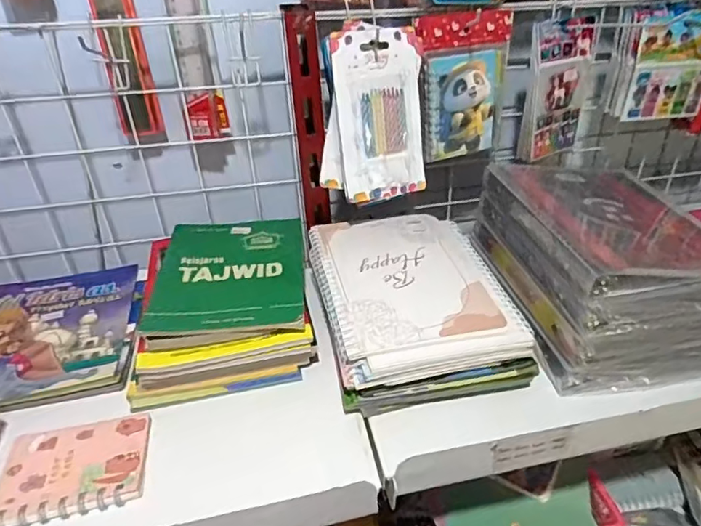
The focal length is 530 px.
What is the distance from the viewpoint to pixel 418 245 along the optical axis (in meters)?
0.54

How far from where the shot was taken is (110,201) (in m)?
0.69

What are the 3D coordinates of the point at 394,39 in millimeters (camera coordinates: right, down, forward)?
(41, -209, 499)

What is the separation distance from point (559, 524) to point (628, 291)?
273 millimetres

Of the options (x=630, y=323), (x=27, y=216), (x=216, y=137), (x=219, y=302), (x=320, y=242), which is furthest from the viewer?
(x=27, y=216)

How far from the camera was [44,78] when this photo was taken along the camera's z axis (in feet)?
1.97

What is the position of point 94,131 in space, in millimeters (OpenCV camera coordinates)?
(-296, -153, 643)

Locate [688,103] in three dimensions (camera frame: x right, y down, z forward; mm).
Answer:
(386, -182, 587)

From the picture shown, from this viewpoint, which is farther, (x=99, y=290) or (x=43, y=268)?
(x=43, y=268)

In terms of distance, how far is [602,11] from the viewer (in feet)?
1.89

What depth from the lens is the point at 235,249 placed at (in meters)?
0.56

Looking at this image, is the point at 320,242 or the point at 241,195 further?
the point at 241,195

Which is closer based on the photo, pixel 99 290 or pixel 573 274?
pixel 573 274

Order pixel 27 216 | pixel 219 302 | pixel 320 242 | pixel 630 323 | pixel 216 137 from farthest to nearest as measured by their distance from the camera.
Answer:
pixel 27 216, pixel 216 137, pixel 320 242, pixel 219 302, pixel 630 323

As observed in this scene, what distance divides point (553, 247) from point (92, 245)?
1.882 ft

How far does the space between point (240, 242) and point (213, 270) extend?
2.14 inches

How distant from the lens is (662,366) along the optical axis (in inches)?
17.73

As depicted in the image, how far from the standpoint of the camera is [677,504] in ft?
1.89

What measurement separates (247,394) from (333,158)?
0.24m

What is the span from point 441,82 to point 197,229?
1.004ft

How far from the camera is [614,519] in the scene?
1.836 feet

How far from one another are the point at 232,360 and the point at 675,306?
0.38 metres

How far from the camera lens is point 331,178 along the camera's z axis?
0.53m
